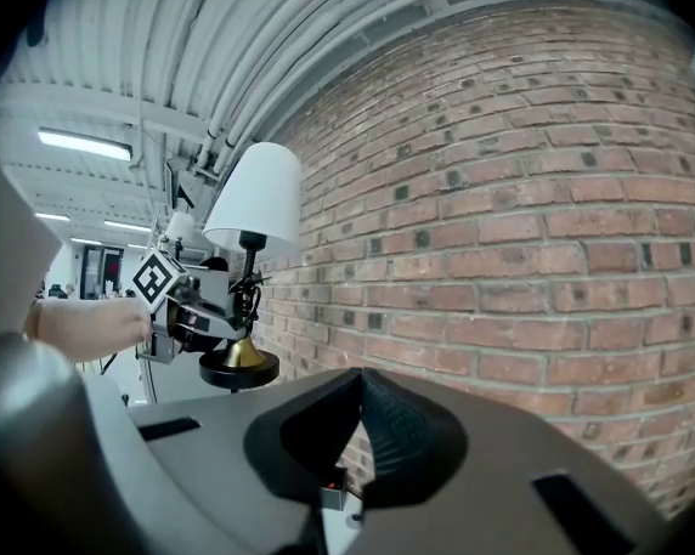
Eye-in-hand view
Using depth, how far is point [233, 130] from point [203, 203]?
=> 1.67 m.
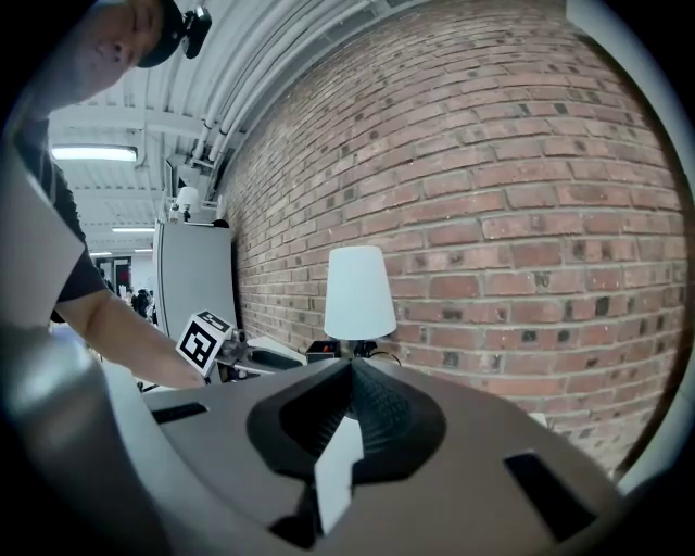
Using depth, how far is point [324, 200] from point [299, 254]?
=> 0.24 m.
